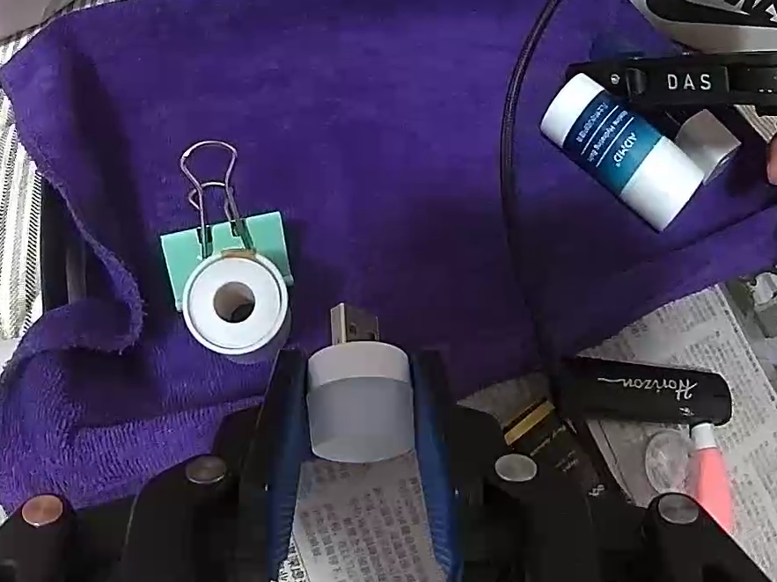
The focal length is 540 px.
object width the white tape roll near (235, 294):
3.0 cm
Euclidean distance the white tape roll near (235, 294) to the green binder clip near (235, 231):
3.1 cm
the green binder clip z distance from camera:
17.6 cm
